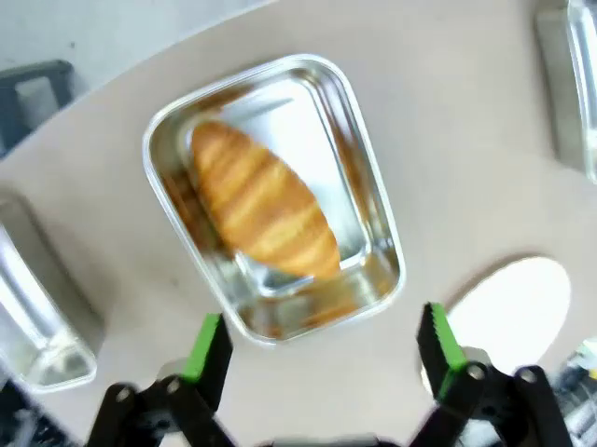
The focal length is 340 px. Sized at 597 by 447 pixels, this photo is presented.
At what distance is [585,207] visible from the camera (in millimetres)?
304

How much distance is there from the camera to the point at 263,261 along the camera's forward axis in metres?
0.23

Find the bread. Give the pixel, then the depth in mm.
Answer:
(262, 199), 213 mm

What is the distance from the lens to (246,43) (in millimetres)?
210

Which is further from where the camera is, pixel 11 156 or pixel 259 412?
pixel 259 412

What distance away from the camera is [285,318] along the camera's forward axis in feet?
0.87

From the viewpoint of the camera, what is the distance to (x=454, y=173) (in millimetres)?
269

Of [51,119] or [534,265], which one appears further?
[534,265]

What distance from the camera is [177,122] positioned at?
0.20m

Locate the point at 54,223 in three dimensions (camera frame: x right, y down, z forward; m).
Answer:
(-0.212, -0.004, 0.241)

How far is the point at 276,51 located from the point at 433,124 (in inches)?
5.30

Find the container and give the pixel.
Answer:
[383, 242]

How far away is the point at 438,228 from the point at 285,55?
0.20 m

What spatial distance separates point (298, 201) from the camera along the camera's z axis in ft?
0.72

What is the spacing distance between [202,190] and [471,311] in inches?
11.35

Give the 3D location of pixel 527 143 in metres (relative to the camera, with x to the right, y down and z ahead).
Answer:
(0.220, -0.081, 0.265)

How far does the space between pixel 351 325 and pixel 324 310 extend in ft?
0.24

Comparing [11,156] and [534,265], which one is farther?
[534,265]

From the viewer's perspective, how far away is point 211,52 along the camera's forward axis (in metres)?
0.21
